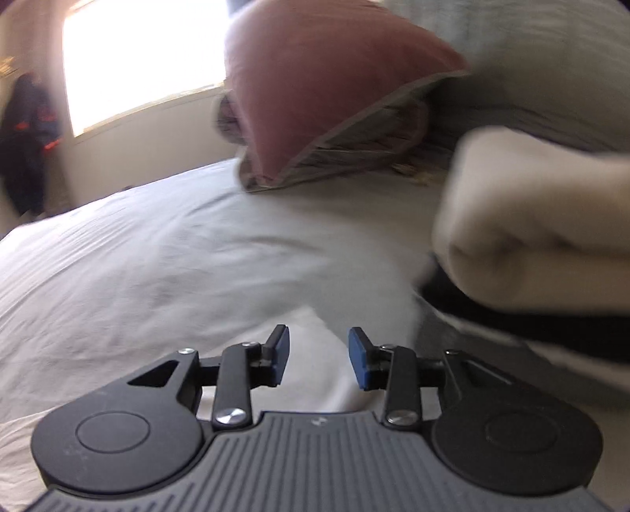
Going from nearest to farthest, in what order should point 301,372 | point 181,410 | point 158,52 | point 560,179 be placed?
point 181,410 < point 560,179 < point 301,372 < point 158,52

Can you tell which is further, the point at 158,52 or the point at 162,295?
the point at 158,52

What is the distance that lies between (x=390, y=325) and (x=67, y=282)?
1.722 ft

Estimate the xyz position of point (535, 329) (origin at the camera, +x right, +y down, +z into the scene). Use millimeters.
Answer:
(110, 34, 114)

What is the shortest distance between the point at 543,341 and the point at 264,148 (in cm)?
49.3

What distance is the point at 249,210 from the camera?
51.4 centimetres

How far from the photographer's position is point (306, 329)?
23.4 centimetres

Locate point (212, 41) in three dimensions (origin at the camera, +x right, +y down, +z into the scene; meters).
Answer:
(-0.838, -1.767, 1.743)

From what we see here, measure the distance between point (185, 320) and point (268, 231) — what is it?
19.3 cm

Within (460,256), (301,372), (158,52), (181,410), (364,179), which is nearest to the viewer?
(181,410)

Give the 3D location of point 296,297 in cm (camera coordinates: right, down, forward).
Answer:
(-1.9, 3.4, 27.0)

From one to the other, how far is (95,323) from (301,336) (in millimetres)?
259

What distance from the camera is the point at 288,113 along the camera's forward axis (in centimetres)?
44.1

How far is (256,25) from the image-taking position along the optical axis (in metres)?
0.461

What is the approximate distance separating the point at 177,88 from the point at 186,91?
0.120 meters

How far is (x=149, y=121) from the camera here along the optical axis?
1791 millimetres

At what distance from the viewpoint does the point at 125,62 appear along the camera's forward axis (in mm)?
1566

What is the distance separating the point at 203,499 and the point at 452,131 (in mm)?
712

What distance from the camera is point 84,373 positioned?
0.201m

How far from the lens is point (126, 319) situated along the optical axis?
273 millimetres

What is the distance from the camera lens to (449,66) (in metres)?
0.347

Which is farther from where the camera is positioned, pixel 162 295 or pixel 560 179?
pixel 162 295

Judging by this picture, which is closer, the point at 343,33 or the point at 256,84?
the point at 343,33
